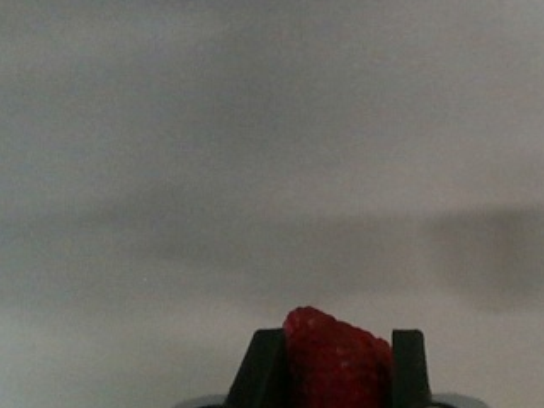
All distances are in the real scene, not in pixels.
Pixel (362, 252) lies at a distance from pixel (152, 31) of about 4 in.
The camera sees pixel (362, 252) at a depth of 9 in.
The estimated depth of pixel (352, 361) from the camera is 6 in.
From where the picture was taken, pixel (204, 271) is about 10 in away.
Out of pixel (96, 50) and pixel (82, 335), the one further from the camera is pixel (82, 335).
In this image, the depth of pixel (152, 31) is roughly 8 in.
Relative to the camera, pixel (11, 366) sits at a depth of 12 in.
